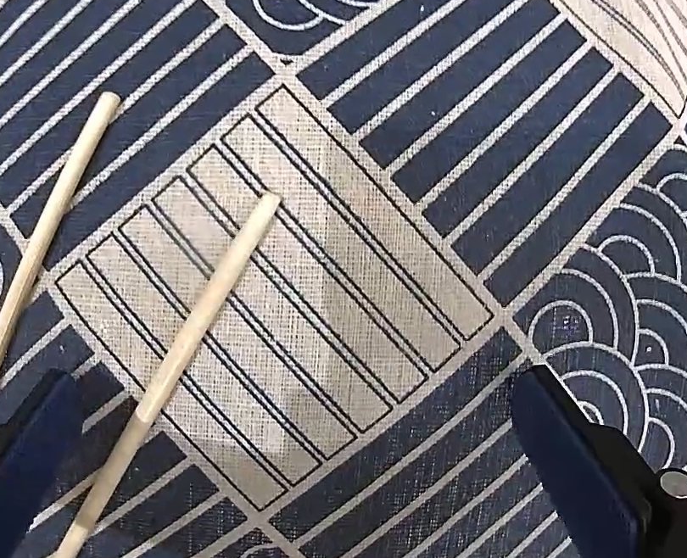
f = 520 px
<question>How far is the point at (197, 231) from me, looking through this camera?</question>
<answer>11.2 centimetres</answer>
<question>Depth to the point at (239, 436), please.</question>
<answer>11.2 centimetres</answer>
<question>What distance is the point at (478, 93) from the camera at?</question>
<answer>11.7 centimetres</answer>
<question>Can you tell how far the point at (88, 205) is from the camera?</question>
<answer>10.9 centimetres</answer>
